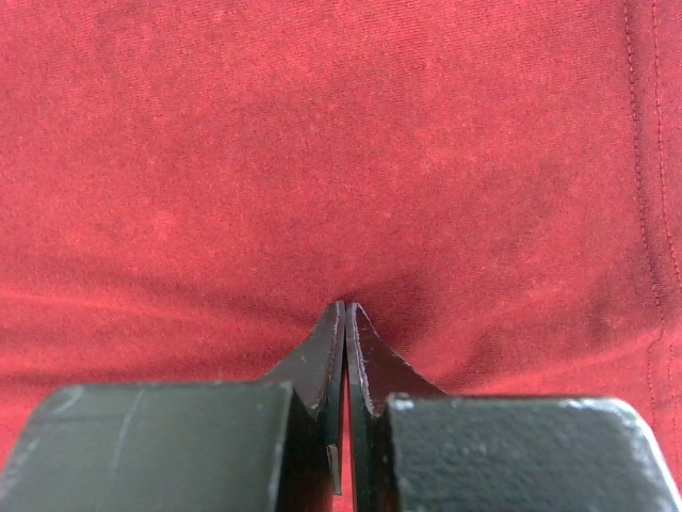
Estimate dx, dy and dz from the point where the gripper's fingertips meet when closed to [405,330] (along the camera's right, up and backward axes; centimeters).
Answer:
(2.2, -0.7, -0.6)

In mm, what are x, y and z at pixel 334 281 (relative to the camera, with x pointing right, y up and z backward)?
(-5, -6, -149)

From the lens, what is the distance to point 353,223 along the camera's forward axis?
0.142m

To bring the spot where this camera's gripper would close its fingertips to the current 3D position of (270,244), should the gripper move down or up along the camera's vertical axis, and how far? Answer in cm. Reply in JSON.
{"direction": "up", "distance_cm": 2.4}

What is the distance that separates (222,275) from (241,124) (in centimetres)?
5.2

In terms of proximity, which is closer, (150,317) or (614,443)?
(614,443)

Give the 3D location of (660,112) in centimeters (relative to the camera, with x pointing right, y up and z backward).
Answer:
(9.6, 4.6, -12.8)

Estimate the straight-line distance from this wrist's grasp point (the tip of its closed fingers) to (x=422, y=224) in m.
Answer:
0.041

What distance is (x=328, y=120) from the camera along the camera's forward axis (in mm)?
130

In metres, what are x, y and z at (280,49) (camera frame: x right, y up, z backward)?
(-0.020, 0.063, -0.123)

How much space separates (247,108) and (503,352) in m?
0.125

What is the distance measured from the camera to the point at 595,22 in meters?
0.120

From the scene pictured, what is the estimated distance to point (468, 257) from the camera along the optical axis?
0.476ft

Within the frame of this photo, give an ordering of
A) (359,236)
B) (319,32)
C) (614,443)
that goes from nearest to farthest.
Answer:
(614,443), (319,32), (359,236)

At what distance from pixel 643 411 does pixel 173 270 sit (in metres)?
0.191

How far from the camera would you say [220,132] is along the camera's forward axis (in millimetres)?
132

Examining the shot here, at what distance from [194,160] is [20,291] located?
0.084 meters

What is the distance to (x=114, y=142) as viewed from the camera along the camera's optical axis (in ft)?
0.437

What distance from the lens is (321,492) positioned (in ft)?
0.232

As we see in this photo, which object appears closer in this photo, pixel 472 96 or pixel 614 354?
pixel 472 96

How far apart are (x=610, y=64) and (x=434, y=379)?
0.394ft

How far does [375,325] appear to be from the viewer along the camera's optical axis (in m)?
0.154

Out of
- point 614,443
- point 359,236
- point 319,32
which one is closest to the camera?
point 614,443

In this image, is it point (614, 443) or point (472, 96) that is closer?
point (614, 443)

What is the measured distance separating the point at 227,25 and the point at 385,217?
0.245ft

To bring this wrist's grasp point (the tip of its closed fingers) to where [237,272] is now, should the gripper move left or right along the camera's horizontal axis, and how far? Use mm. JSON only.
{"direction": "left", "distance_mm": 38}

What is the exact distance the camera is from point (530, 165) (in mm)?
134
